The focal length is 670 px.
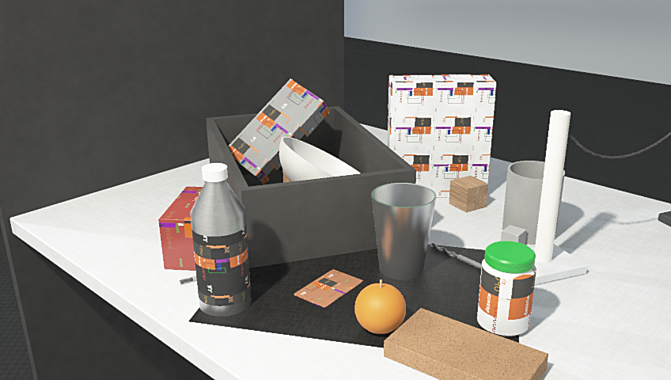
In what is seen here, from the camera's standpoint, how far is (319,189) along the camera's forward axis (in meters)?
0.944

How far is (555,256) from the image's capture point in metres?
0.948

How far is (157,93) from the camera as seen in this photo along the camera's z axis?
126.9 cm

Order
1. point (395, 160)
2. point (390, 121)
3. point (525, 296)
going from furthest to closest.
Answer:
point (390, 121)
point (395, 160)
point (525, 296)

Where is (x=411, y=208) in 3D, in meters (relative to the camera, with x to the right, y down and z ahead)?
(0.098, 0.024, 0.866)

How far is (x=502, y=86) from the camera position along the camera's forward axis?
4.882m

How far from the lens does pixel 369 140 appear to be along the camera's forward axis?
3.687ft

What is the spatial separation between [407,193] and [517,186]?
178 millimetres

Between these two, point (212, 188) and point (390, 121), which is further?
point (390, 121)

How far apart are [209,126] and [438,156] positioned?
41.5 centimetres

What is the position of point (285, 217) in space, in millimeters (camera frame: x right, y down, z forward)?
(-71, 39, 943)

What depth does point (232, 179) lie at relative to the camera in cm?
98.4

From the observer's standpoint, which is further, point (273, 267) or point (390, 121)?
point (390, 121)

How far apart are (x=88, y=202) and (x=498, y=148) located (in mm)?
2743

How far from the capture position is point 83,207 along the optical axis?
116.1 cm

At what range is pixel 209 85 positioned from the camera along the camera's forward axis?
1.350 meters

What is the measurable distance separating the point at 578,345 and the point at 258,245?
441 mm
